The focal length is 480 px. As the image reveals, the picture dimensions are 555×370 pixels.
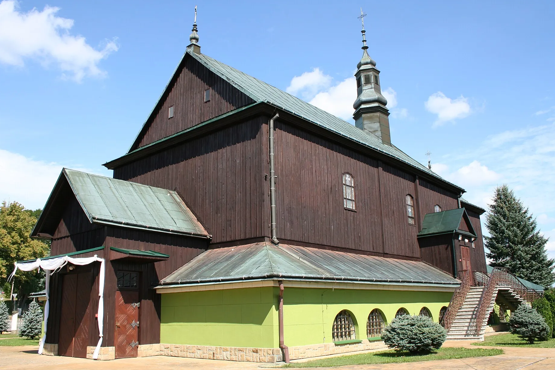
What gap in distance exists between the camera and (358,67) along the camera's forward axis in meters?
31.3

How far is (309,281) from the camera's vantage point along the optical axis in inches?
514

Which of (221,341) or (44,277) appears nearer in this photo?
(221,341)

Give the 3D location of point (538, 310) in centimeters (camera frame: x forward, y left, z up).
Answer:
(1815, -1005, -483)

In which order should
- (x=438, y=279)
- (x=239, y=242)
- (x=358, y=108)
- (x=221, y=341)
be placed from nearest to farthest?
(x=221, y=341), (x=239, y=242), (x=438, y=279), (x=358, y=108)

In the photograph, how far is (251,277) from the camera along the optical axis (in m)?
12.4

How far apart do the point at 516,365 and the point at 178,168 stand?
1321 cm

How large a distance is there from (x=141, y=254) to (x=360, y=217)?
926cm

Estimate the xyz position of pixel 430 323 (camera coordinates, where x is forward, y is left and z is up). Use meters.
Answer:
(13.26, -4.30, -3.88)

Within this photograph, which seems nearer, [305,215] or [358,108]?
[305,215]

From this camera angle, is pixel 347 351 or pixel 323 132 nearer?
pixel 347 351

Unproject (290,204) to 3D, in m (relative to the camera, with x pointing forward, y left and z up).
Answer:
(16.27, -0.45, -0.66)

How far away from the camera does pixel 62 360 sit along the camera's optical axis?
13578 mm

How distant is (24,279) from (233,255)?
3626 centimetres

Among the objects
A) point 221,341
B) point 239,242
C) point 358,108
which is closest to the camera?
point 221,341

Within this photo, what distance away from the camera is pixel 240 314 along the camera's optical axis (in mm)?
13143

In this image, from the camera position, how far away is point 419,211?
2412 cm

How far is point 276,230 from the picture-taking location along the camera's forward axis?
607 inches

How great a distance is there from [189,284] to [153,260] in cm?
154

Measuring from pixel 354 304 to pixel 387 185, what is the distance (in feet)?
26.7

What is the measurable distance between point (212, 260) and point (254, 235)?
5.12ft

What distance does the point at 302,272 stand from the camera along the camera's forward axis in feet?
42.8

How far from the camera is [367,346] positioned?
1530 cm
